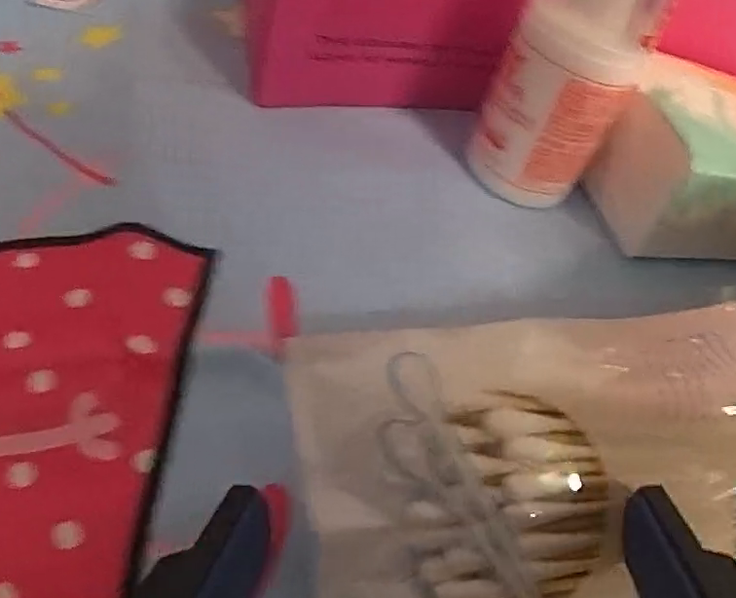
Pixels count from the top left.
Along the camera's viewing axis, the blue cartoon tablecloth @ (275, 200) is 19 cm out.
Seen from the camera, the surface at (505, 287) lies at a depth of 19 cm.
The camera sees the surface at (347, 206) at a depth of 20 cm.
The distance from the camera to the surface at (586, 234) is 22 cm.
A straight line from the surface at (113, 365) to the blue cartoon tablecloth @ (275, 200) would be 8 cm long.
Of the surface at (312, 150) and the surface at (731, 375), the camera is closer to the surface at (731, 375).
Seen from the camera, the surface at (113, 365) lies at a depth of 14 cm.
The estimated distance from the surface at (309, 316) to the surface at (586, 234) is 11 cm.
